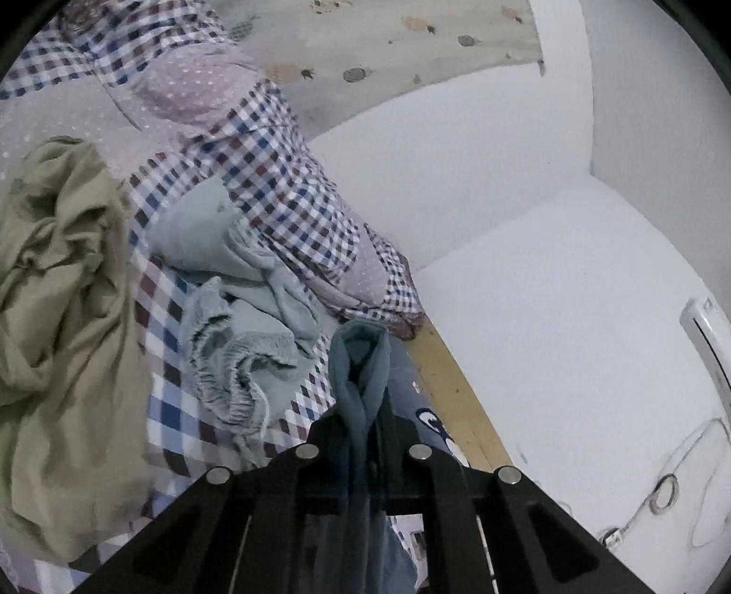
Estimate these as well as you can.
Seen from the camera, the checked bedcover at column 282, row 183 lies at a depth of 26.4 inches.
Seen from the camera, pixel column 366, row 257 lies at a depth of 41.6 inches.
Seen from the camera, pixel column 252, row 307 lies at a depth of 15.6 inches.
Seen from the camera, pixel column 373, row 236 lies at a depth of 52.3 inches.
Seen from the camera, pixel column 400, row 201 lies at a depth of 56.9 inches.
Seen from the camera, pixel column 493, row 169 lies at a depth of 58.6 inches.
